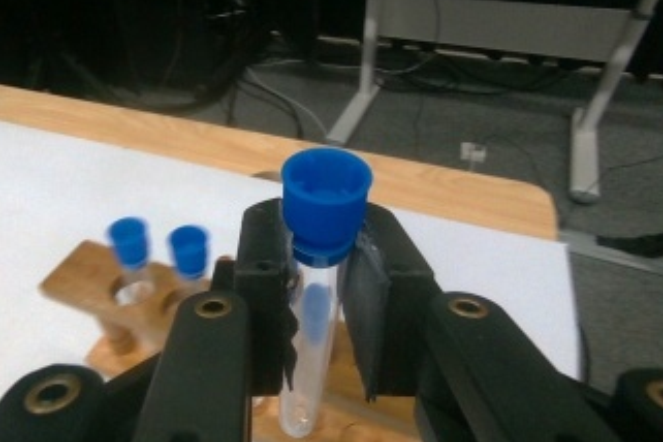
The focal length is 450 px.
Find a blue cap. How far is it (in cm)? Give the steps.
Location: (327, 174)
Endpoints: (326, 149), (326, 265)
Span in the image = 265 - 149 = 116 px
True span ~ 2.2 cm
Distance from the camera = focal length * true span / span in the image = 450 * 2.2 / 116 = 8.5 cm
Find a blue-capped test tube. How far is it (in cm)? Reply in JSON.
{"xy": [129, 234], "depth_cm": 18.7}
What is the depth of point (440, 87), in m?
1.791
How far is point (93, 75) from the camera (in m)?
1.604
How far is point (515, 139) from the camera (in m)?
1.508
